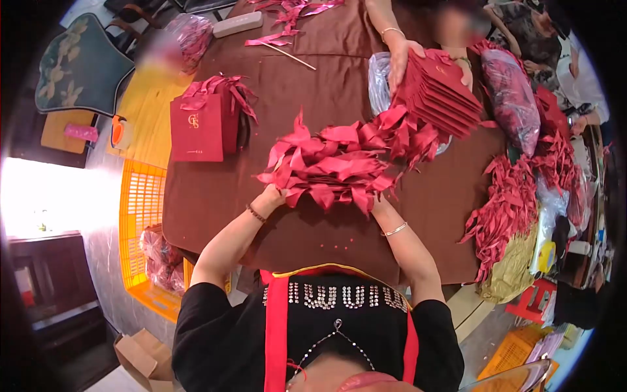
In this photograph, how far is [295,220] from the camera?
1.375 feet

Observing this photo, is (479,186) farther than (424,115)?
Yes

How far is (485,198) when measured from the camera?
1.326 ft

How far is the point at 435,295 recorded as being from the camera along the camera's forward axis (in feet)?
0.923

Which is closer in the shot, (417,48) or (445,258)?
(417,48)

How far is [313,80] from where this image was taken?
1.403 feet

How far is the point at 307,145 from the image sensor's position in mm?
251

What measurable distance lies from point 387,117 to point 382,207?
0.174 meters

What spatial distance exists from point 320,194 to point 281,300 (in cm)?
15.4

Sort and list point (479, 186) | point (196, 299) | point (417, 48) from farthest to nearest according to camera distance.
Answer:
1. point (479, 186)
2. point (417, 48)
3. point (196, 299)

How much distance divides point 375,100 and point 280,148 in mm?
268

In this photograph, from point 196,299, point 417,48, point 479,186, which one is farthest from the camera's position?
point 479,186

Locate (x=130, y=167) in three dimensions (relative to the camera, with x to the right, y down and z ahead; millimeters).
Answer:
(-852, -143, 633)

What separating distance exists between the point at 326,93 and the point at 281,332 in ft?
1.529

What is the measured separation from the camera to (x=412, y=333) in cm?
18.5

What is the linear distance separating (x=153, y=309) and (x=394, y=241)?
108.1cm

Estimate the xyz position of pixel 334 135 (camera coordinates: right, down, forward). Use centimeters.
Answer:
(2.7, -8.3, 25.2)

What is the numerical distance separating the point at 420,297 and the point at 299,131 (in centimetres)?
34.2

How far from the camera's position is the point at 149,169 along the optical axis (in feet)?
2.498

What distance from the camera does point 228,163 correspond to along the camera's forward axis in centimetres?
42.4

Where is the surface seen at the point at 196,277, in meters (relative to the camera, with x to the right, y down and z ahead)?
(-0.218, 0.145, 0.306)

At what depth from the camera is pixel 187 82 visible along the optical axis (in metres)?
0.501

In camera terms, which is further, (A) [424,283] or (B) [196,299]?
(A) [424,283]
